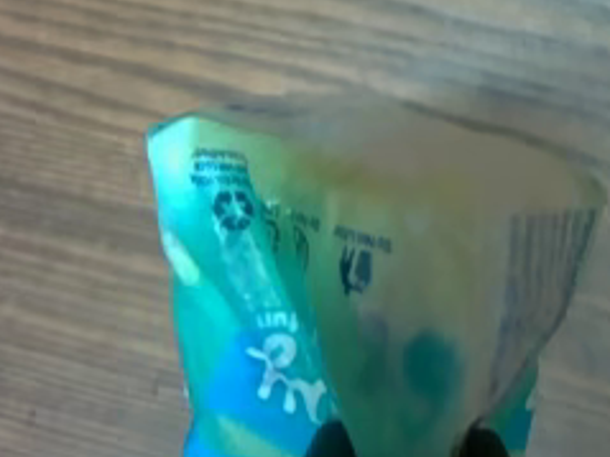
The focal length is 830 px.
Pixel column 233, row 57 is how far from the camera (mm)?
approximately 204 mm

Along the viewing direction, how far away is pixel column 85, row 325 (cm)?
approximately 22.0 cm

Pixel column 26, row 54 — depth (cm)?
approximately 21.7 cm

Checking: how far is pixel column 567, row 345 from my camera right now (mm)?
approximately 192 mm

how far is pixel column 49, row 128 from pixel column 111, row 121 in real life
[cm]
approximately 1.6 cm

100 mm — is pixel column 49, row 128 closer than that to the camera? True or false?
false

